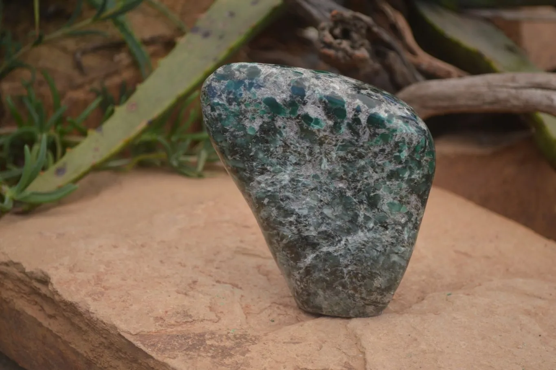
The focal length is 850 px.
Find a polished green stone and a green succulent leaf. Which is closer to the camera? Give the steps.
Polished green stone: at (324, 178), depth ≈ 36.0 cm
Green succulent leaf: at (47, 195), depth ≈ 46.7 cm
Compare the depths: 36.0 < 46.7
Answer: polished green stone
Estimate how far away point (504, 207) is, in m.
0.565
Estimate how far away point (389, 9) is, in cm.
56.5
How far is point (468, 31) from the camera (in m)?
0.579
